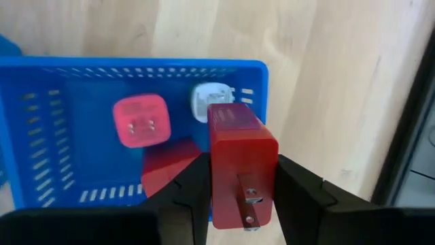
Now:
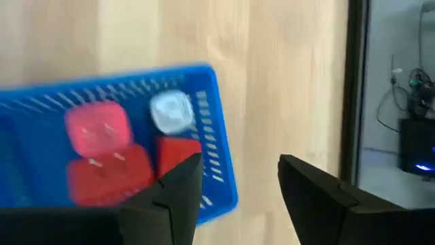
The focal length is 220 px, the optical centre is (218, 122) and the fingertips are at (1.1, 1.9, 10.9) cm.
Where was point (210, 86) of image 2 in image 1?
[259, 84]
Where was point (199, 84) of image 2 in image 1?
[248, 80]
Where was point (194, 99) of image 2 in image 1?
[238, 94]
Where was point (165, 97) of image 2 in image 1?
[209, 87]
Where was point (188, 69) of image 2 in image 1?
[241, 65]
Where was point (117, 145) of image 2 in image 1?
[157, 140]
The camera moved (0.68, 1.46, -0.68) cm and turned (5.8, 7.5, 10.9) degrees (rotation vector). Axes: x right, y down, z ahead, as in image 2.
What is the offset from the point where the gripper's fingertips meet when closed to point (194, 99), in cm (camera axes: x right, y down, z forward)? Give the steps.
Match in image 1: (238, 94)
Lens distortion: small
With the camera's turn undone = (238, 94) rotated by (-5.8, -7.5, -10.9) degrees = (206, 116)
Parallax in y = 116 - 99 = 17 px
Pixels from centre = 116 - 122 = -6 px
Depth = (focal length × move down - pixels from centre × move ahead) / parallax = (220 × 1.46 - (-6) × (-0.68)) / 17 = (321.2 - 4.08) / 17 = 317.12 / 17 = 18.7 cm
Right of the camera = (x - centre x) × depth / focal length = (194 - 218) × 18.7 / 220 = -2.0 cm
Down from the camera = (y - centre y) × depth / focal length = (99 - 122) × 18.7 / 220 = -2.0 cm
From the fingertips = (right, down, depth) - fingertips = (-2.0, -2.0, 18.7) - (1.1, 1.9, 10.9) = (-3.1, -3.9, 7.8) cm
Between the fingers? no
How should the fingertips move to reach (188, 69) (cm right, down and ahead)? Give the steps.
Match in image 1: (241, 65)
Lens distortion: small
With the camera's turn undone = (241, 65) rotated by (-5.8, -7.5, -10.9) degrees = (203, 88)
Parallax in y = 88 - 69 = 19 px
Pixels from centre = 88 - 122 = -34 px
Depth = (focal length × move down - pixels from centre × move ahead) / parallax = (220 × 1.46 - (-34) × (-0.68)) / 19 = (321.2 - 23.12) / 19 = 298.08 / 19 = 15.7 cm
Right of the camera = (x - centre x) × depth / focal length = (188 - 218) × 15.7 / 220 = -2.1 cm
Down from the camera = (y - centre y) × depth / focal length = (69 - 122) × 15.7 / 220 = -3.8 cm
From the fingertips = (right, down, depth) - fingertips = (-2.1, -3.8, 15.7) - (1.1, 1.9, 10.9) = (-3.2, -5.7, 4.8) cm
Between the fingers? no
